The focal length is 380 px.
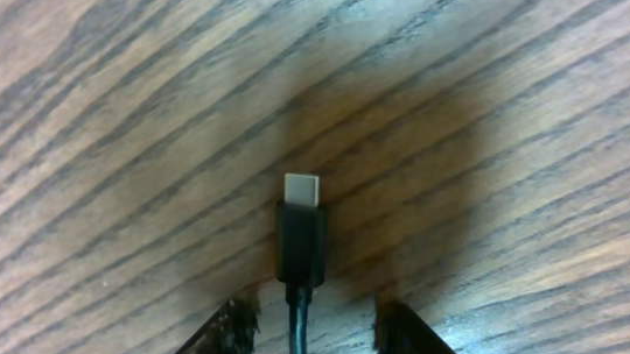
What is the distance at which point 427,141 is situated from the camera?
0.281ft

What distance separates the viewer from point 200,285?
10.0 centimetres

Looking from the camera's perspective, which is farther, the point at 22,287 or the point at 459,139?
the point at 22,287

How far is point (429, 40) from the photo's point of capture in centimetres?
8.1

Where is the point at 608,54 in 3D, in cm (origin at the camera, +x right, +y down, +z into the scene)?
(6.2, -2.6, 7.7)

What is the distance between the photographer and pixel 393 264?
0.09 metres

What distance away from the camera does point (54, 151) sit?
0.317 feet

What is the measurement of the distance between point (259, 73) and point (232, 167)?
0.02 meters

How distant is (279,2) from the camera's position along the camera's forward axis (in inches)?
3.26

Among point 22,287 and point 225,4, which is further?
point 22,287

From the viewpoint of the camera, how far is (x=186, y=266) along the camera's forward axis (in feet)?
0.33

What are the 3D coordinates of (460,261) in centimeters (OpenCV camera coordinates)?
(3.5, 2.1, 9.1)

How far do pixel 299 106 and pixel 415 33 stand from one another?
0.03 meters

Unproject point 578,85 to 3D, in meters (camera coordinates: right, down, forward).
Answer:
(0.056, -0.020, 0.079)

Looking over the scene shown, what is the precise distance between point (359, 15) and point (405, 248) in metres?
0.06

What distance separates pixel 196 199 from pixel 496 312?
80 millimetres

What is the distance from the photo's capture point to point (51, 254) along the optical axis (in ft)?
0.34

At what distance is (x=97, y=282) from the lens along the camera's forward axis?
0.339ft

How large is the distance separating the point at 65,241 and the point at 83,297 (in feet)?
0.05

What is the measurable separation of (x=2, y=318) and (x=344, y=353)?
0.10 m
